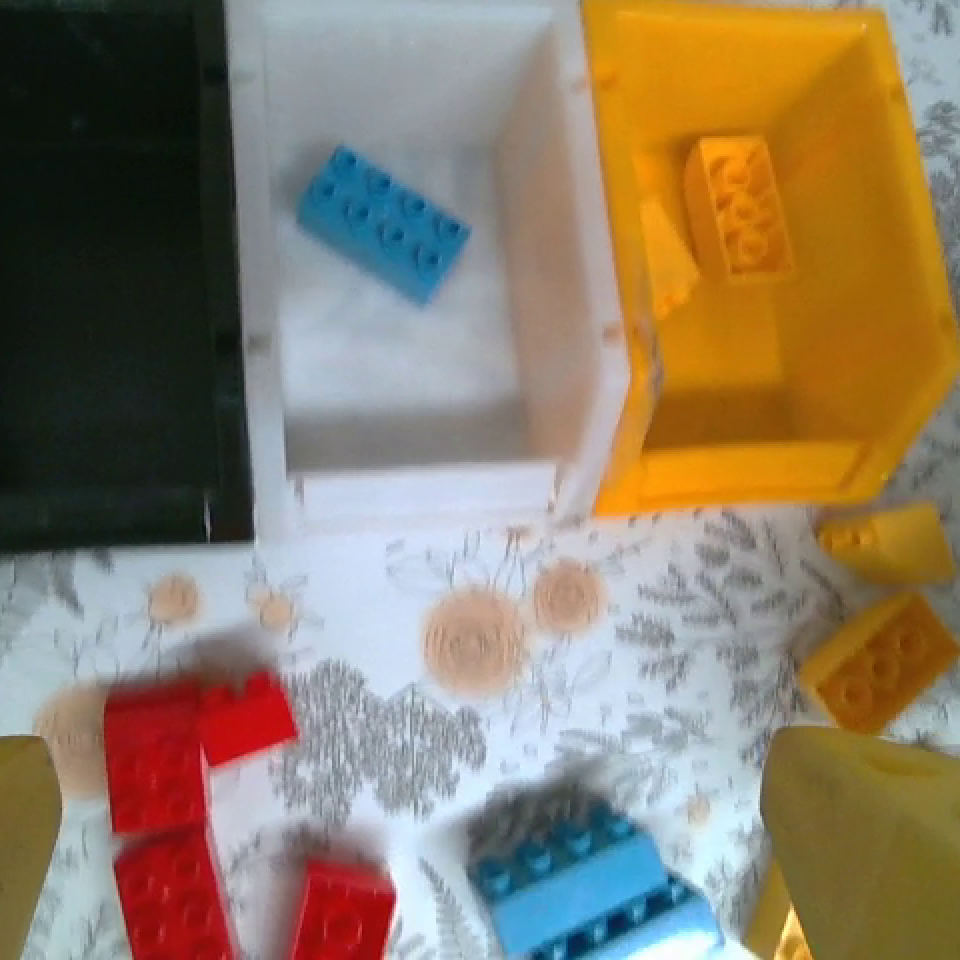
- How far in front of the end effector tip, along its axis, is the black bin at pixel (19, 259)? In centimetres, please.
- Roughly 24.1 centimetres.
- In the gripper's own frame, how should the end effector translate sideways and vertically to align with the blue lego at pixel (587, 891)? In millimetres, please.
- Move 64 millimetres right and 171 millimetres down.
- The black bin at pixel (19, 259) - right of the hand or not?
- No.
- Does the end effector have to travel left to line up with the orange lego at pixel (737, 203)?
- No.
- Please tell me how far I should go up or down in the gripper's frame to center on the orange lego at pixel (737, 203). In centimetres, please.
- Move 3.5 centimetres up.
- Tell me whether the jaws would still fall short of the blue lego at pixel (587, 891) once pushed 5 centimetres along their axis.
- Yes.
